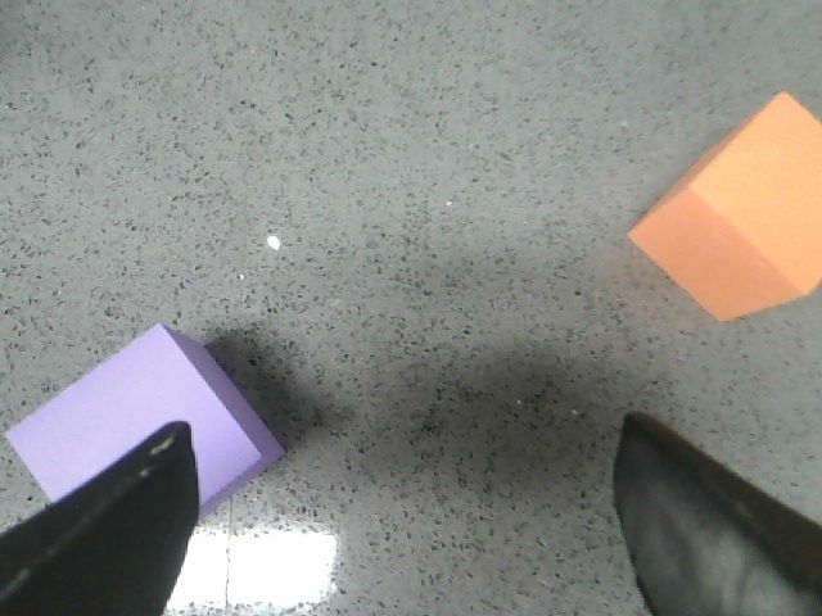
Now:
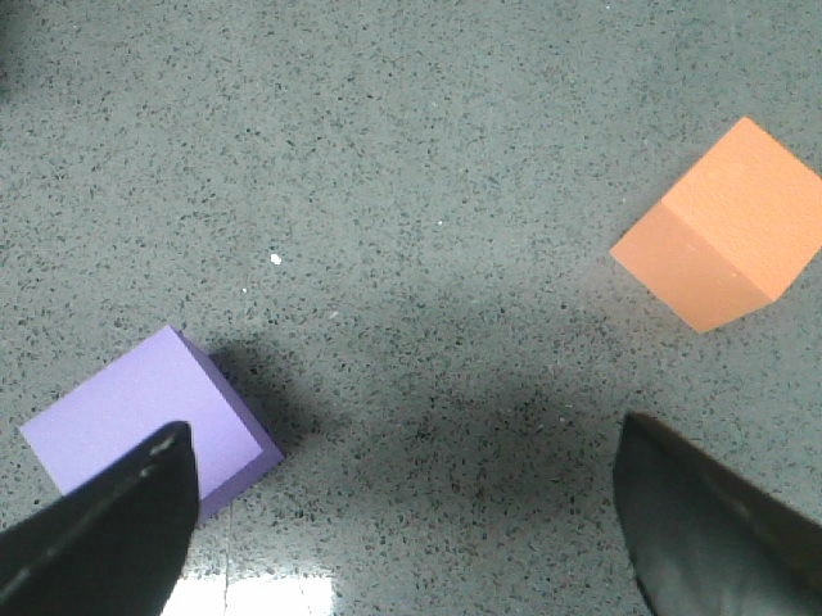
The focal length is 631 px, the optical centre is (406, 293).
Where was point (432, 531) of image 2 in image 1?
[438, 527]
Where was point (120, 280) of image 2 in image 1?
[110, 266]
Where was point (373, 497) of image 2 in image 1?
[377, 492]
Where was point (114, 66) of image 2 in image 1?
[97, 30]
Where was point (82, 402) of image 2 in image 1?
[71, 407]
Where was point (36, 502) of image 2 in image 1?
[30, 498]
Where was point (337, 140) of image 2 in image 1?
[338, 113]
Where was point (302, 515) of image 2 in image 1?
[304, 511]
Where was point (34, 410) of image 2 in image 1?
[23, 403]
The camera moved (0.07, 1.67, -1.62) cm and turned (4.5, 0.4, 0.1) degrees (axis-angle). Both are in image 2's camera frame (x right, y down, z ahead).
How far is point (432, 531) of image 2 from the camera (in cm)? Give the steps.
In image 1: (438, 527)
Lens distortion: small
With the camera's turn undone = (438, 527) rotated by (-4.5, -0.4, -0.1) degrees = (435, 585)
Shift in y = 585 - 531 = 54 px
Pixels from centre = 585 - 293 = 292 px
Depth = (focal length * move down - pixels from centre * move ahead) / shift = (631 * 1.67 - 292 * (-1.62)) / 54 = (1053.77 - (-473.04)) / 54 = 1526.81 / 54 = 28.3 cm
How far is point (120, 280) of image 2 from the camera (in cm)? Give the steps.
In image 1: (110, 266)
Lens distortion: small
With the camera's turn undone = (110, 266) rotated by (-4.5, -0.4, -0.1) degrees = (105, 316)
Shift in y = 316 - 280 = 36 px
Pixels from centre = 316 - 293 = 23 px
Depth = (focal length * move down - pixels from centre * move ahead) / shift = (631 * 1.67 - 23 * (-1.62)) / 36 = (1053.77 - (-37.26)) / 36 = 1091.03 / 36 = 30.3 cm
